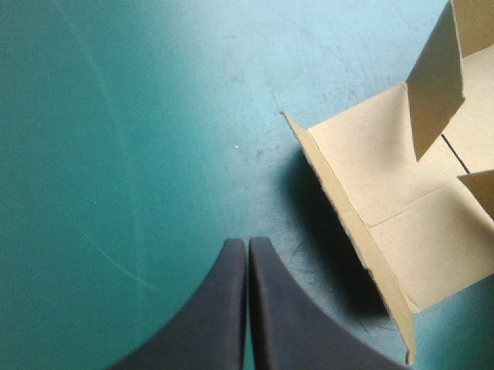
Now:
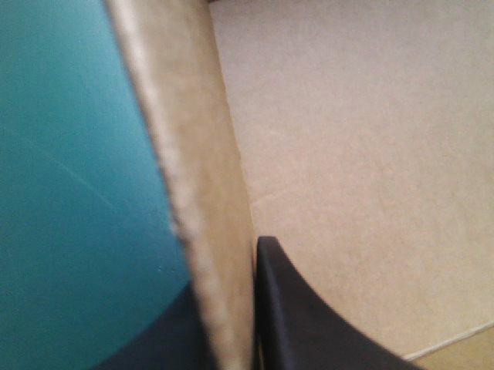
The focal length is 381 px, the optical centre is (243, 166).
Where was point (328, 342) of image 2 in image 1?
on the gripper
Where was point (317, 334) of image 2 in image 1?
on the gripper
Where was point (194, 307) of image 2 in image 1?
on the gripper
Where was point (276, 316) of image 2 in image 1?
on the gripper
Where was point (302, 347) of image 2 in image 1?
on the gripper
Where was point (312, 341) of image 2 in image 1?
on the gripper
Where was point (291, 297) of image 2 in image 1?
on the gripper
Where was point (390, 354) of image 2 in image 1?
on the gripper
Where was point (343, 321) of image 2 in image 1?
on the gripper
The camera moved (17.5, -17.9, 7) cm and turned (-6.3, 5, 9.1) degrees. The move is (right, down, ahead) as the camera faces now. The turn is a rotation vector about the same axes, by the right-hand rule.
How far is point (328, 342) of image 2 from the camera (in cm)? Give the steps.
In image 1: it moves with the camera, so can't triangulate
Depth: about 6.5 cm
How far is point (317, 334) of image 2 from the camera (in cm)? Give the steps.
In image 1: it moves with the camera, so can't triangulate
Depth: about 6.8 cm
